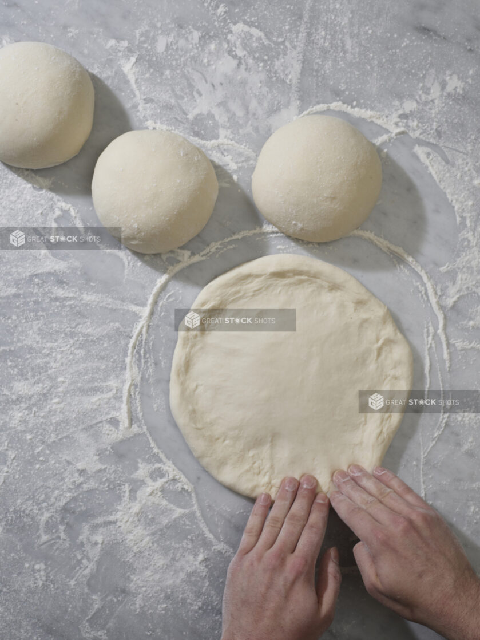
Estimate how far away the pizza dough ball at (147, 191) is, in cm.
46.5
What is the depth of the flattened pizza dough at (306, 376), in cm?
49.7
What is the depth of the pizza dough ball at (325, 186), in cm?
47.1
